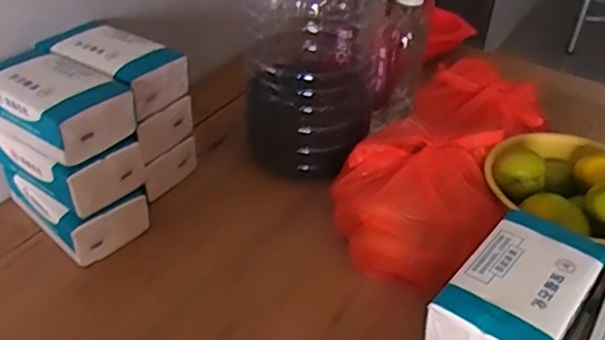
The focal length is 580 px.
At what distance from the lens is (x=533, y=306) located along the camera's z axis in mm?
448

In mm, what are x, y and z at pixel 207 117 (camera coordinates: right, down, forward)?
(-144, -79, 875)

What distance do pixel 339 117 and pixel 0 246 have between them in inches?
16.47

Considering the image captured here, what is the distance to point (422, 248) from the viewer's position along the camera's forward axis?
58.3 cm

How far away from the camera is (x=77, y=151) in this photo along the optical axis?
56.0cm

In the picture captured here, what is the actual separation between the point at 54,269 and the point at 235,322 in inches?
8.32

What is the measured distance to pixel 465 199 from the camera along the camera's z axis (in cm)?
59.6

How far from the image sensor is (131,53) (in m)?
0.654

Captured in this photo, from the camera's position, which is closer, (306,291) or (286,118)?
(306,291)

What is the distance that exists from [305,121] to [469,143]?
0.197 metres

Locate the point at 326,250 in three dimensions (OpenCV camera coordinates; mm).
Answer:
(26, 88, 640)

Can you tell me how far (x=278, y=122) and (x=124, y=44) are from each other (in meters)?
0.203

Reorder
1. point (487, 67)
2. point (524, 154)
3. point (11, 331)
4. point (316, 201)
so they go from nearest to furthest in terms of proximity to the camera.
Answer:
point (11, 331) < point (524, 154) < point (316, 201) < point (487, 67)

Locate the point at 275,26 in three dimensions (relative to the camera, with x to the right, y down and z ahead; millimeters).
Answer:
(-35, -187, 758)

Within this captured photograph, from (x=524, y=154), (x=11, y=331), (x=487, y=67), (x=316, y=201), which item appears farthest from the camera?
(x=487, y=67)

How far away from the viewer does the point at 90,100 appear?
0.562 m

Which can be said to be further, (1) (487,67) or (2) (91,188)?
(1) (487,67)

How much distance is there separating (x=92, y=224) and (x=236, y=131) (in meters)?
0.287

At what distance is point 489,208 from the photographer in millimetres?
602

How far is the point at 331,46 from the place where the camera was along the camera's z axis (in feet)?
2.666

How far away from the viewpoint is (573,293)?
46.3cm

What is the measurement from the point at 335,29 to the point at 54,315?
50.0cm
